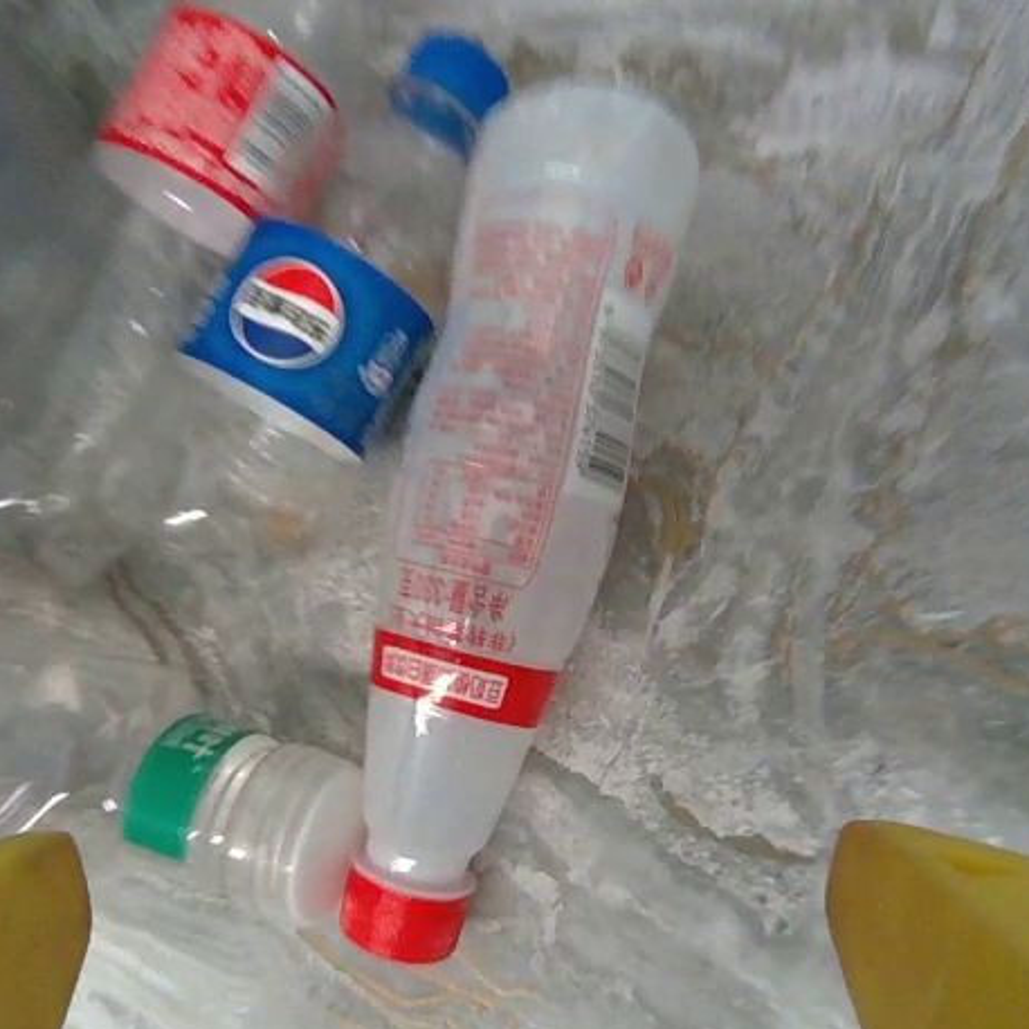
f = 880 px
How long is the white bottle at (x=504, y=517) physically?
202 mm.
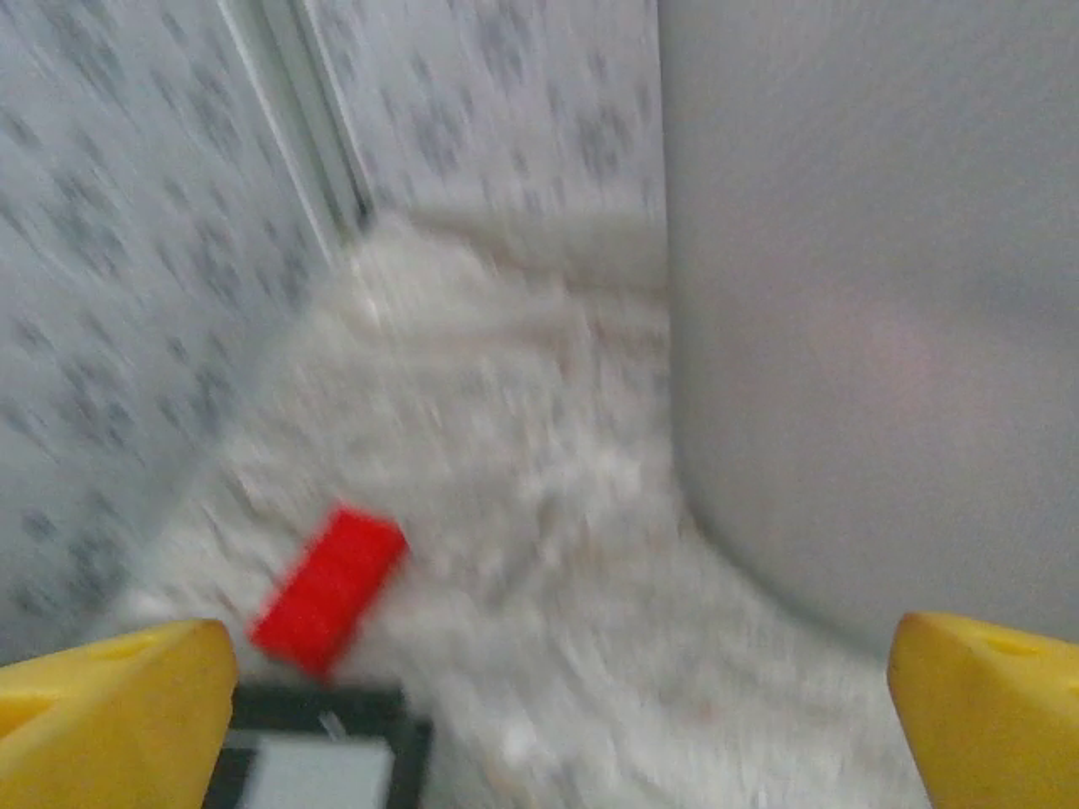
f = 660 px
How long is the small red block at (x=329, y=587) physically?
63 mm.
